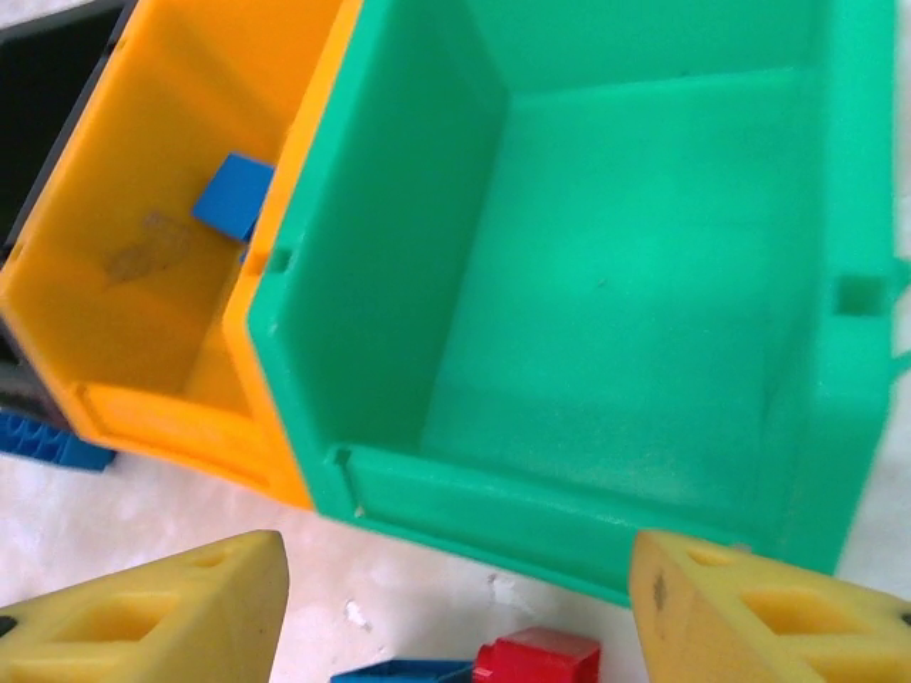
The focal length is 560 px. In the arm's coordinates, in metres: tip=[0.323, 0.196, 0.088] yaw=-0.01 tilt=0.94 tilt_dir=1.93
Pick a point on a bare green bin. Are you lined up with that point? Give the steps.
Bare green bin: at (570, 512)
Going straight down, the gripper lands at: (537, 565)
Offset right in the picture ≈ 0.011 m
Offset up in the picture ≈ 0.010 m
Picture right, in the arm's axes = (cos(yaw), sin(yaw)) = (cos(-0.01), sin(-0.01)) = (1.000, -0.010)
Picture up, in the arm's axes = (-sin(yaw), cos(yaw)) = (0.010, 1.000)
Move = offset right * picture right + offset up * picture up = 0.011 * (1.000, -0.010) + 0.010 * (0.010, 1.000) = (0.011, 0.010) m
Target = tip + move = (0.323, 0.196) + (0.011, 0.010) = (0.334, 0.206) m
Length of the move = sqrt(0.011^2 + 0.010^2) = 0.015 m
Lined up (within 0.02 m)? 0.015 < 0.02, so yes
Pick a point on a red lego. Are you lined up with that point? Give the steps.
Red lego: at (538, 659)
Going straight down, the gripper lands at: (537, 565)
Offset right in the picture ≈ -0.002 m
Offset up in the picture ≈ -0.019 m
Picture right, in the arm's axes = (cos(yaw), sin(yaw)) = (cos(-0.01), sin(-0.01)) = (1.000, -0.010)
Picture up, in the arm's axes = (-sin(yaw), cos(yaw)) = (0.010, 1.000)
Move = offset right * picture right + offset up * picture up = -0.002 * (1.000, -0.010) + (-0.019) * (0.010, 1.000) = (-0.002, -0.019) m
Target = tip + move = (0.323, 0.196) + (-0.002, -0.019) = (0.321, 0.177) m
Length of the move = sqrt((-0.002)^2 + (-0.019)^2) = 0.019 m
Lined up (within 0.02 m)? 0.019 < 0.02, so yes
